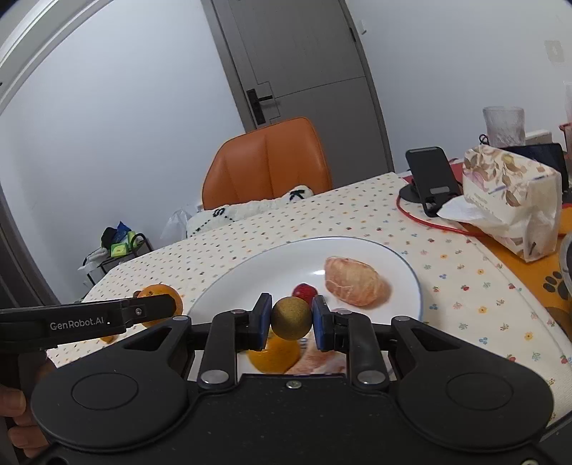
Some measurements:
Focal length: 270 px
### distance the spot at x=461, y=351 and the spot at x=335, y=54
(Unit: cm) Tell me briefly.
A string stretched from the spot at x=461, y=351 to the spot at x=335, y=54 would measure 177.0 centimeters.

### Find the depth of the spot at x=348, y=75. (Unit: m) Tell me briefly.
The distance between the lens and the spot at x=348, y=75 is 1.436 meters.

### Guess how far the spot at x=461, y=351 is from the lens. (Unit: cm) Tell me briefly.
The camera is separated from the spot at x=461, y=351 by 6.0 centimeters.

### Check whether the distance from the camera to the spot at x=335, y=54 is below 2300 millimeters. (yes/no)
Yes.

